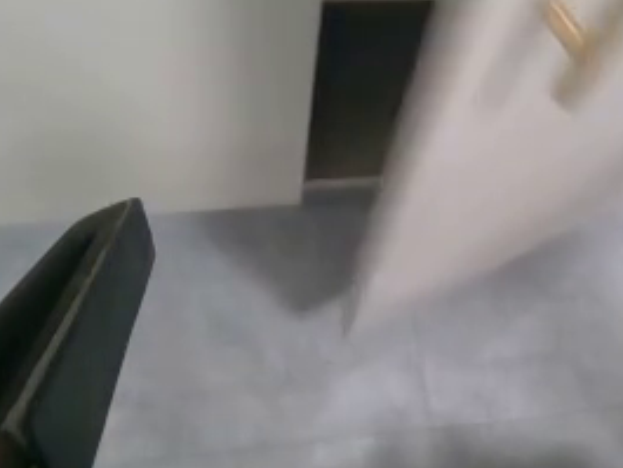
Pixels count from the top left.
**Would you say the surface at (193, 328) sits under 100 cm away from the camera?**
Yes

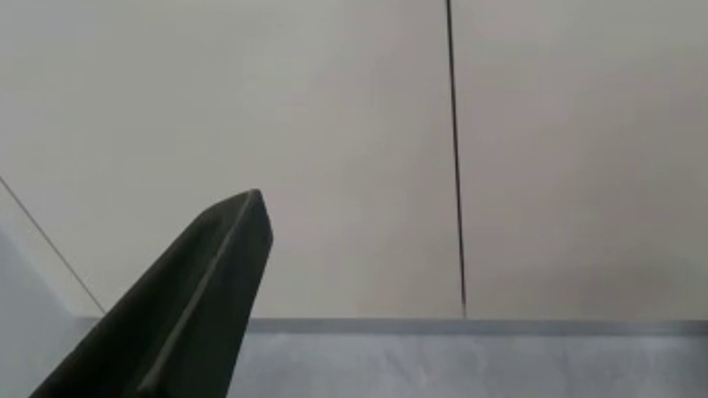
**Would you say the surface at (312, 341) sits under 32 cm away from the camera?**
No

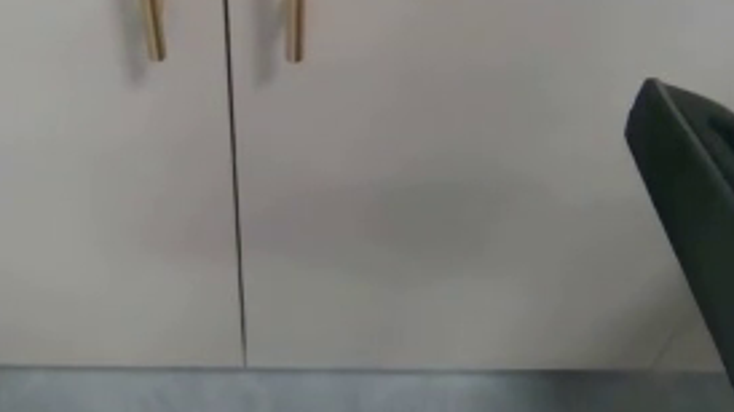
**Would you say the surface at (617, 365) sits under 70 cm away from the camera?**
No

